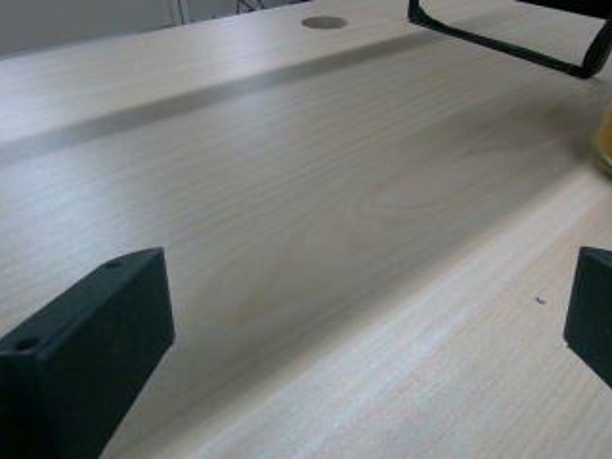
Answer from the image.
Which would the camera see as farther away: the black shelf seen at (519, 48) or point (297, 278)?
The black shelf seen at (519, 48)

What distance is point (588, 121) from the camera at? Report lengths in cm.
27 cm

How far off is point (419, 261) from whoever took this picture? Report lengths in cm.
18 cm

Point (431, 368) is less than 6.2 cm from camera, true? Write 1 for yes and 0 for no.
0

From where this photo was taken, how far away is point (217, 79)? Report lengths in cm.
33 cm

Find the depth of point (377, 98). Report lengths in cm.
30 cm

Check whether the distance from the camera to point (532, 391) is below 9 cm. Write 1 for yes and 0 for no.
0

